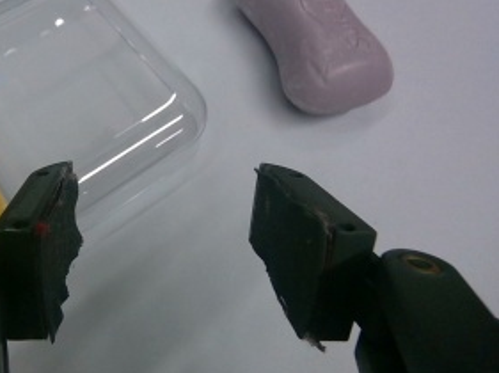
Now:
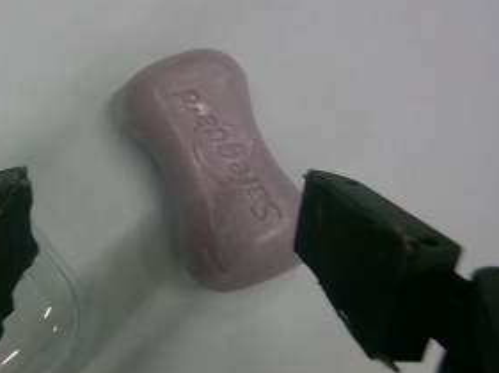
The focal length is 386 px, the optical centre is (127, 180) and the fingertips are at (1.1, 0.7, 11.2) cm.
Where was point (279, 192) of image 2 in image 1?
[365, 32]
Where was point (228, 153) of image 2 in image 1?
[326, 6]
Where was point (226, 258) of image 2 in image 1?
[328, 70]
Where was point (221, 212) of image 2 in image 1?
[324, 40]
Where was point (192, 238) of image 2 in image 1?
[297, 64]
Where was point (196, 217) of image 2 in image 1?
[302, 46]
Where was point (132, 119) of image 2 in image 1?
out of view
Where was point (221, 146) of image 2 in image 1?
[321, 1]
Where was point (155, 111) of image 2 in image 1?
out of view
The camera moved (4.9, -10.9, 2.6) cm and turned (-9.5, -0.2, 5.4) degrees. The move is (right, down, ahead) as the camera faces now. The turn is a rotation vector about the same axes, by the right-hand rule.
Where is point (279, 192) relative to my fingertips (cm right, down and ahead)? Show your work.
In image 1: (365, 32)
Lens distortion: small
Corrected for the turn = (365, 32) rotated by (9.5, 0.2, -5.4) degrees = (369, -72)
Disparity in y = -72 - 192 = -264 px
Pixels from centre = -72 - 180 = -252 px
Depth = (focal length * move down - pixels from centre * move ahead) / disparity = (386 * (-10.9) - (-252) * 2.6) / (-264) = (-4207.4 - (-655.2)) / (-264) = -3552.2 / (-264) = 13.5 cm
Right of the camera = (x - centre x) * depth / focal length = (279 - 127) * 13.5 / 386 = 5.3 cm
Down from the camera = (y - centre y) * depth / focal length = (192 - 180) * 13.5 / 386 = 0.4 cm
From the fingertips = (right, down, depth) - fingertips = (5.3, 0.4, 13.5) - (1.1, 0.7, 11.2) = (4.2, -0.3, 2.3) cm
Between the fingers? no
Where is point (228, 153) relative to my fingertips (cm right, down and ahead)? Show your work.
In image 1: (326, 6)
Lens distortion: small
Corrected for the turn = (326, 6) rotated by (9.5, 0.2, -5.4) degrees = (326, -99)
Disparity in y = -99 - 153 = -252 px
Pixels from centre = -99 - 180 = -279 px
Depth = (focal length * move down - pixels from centre * move ahead) / disparity = (386 * (-10.9) - (-279) * 2.6) / (-252) = (-4207.4 - (-725.4)) / (-252) = -3482 / (-252) = 13.8 cm
Right of the camera = (x - centre x) * depth / focal length = (228 - 127) * 13.8 / 386 = 3.6 cm
Down from the camera = (y - centre y) * depth / focal length = (153 - 180) * 13.8 / 386 = -1.0 cm
From the fingertips = (right, down, depth) - fingertips = (3.6, -1.0, 13.8) - (1.1, 0.7, 11.2) = (2.5, -1.7, 2.6) cm
Between the fingers? no
